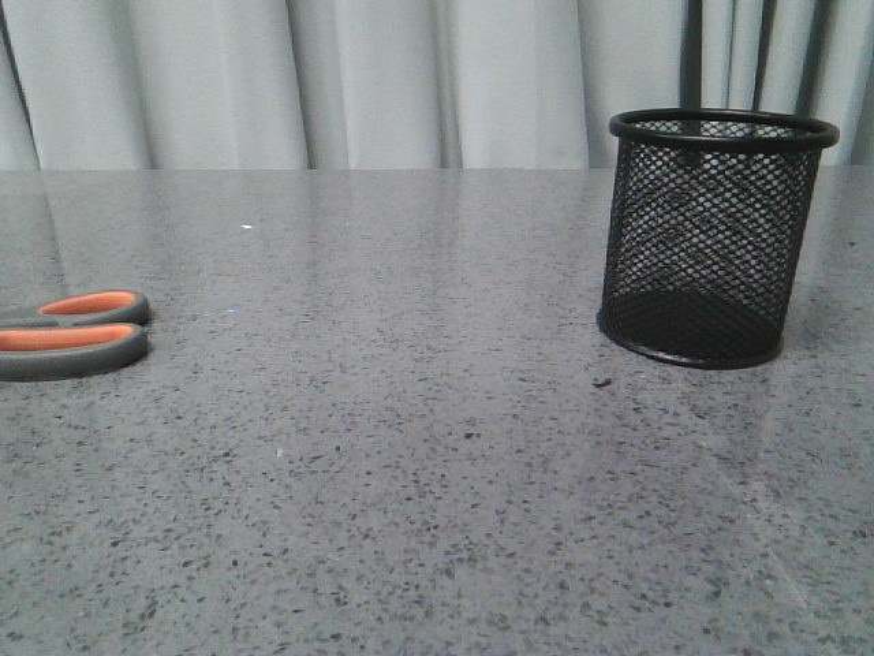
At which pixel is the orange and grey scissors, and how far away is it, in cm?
(88, 334), 30.2 cm
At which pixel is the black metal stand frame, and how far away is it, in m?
(817, 52), 0.707 m
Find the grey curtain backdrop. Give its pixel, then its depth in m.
(119, 84), 0.643 m
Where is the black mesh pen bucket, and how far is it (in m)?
(710, 207), 0.262 m
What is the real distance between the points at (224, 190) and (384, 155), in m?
0.18
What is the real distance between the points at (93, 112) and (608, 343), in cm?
57.5
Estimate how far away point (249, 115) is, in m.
0.65
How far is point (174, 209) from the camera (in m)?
0.72
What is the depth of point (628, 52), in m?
0.67
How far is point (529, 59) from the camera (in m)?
0.63
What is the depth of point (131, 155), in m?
0.67
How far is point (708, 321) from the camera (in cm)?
27.9
